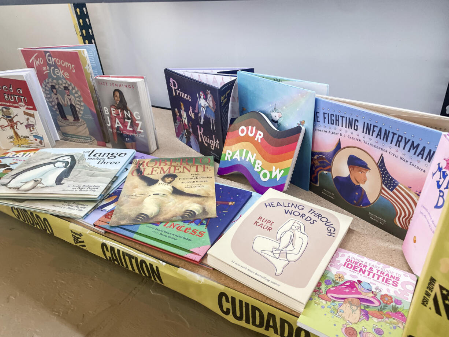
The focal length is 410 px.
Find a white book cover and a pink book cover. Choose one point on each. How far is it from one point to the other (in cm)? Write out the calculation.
White book cover: at (280, 247), depth ≈ 74.6 cm
Pink book cover: at (67, 94), depth ≈ 113.5 cm
Gap across the image ≈ 63.8 cm
Depth gap = 113.5 - 74.6 = 38.9 cm
Straight-line distance = √(gap across the image² + depth gap²) = √(63.8² + 38.9²) = 74.7 cm
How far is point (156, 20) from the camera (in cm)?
129.7
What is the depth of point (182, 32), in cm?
126.8
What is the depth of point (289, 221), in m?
0.794
